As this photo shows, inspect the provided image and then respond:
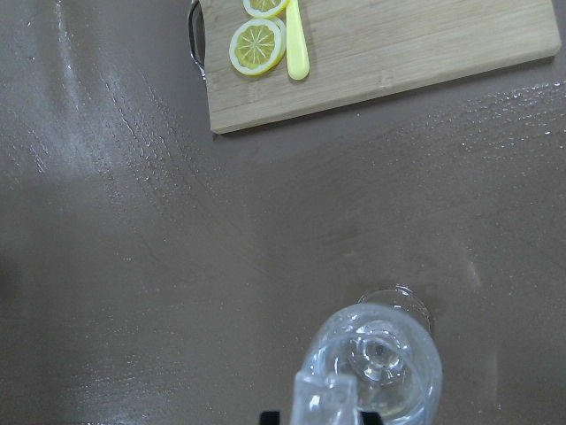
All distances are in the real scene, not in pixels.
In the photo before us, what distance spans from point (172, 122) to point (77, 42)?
0.19 m

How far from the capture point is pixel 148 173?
0.48m

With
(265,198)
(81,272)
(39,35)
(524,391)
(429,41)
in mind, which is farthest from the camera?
(39,35)

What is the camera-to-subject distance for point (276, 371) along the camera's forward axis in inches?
16.02

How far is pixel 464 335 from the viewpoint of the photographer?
356 millimetres

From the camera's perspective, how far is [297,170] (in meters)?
0.42

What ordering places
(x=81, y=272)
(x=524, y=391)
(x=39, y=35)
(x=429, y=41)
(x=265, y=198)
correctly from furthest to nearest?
(x=39, y=35)
(x=81, y=272)
(x=265, y=198)
(x=429, y=41)
(x=524, y=391)

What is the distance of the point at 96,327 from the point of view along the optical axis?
0.48 metres

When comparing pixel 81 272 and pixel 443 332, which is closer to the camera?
pixel 443 332

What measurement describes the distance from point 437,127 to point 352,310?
0.709 feet

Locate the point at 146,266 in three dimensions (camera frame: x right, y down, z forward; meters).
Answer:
(-0.157, 0.064, 0.467)

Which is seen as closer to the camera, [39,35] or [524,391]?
[524,391]

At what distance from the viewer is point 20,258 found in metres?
0.53

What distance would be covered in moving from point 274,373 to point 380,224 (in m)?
0.18

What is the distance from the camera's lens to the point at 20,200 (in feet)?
1.77

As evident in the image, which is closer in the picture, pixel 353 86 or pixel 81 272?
pixel 353 86

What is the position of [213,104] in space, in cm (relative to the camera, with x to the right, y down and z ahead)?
(-7.6, -11.4, 43.8)

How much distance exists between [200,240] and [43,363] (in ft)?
0.86

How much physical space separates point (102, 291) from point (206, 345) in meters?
0.15

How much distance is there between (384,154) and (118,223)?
315 mm

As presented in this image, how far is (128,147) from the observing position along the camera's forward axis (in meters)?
0.49

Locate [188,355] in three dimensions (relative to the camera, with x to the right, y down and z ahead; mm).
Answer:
(-102, 155, 440)

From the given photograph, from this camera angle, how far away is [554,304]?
336 millimetres
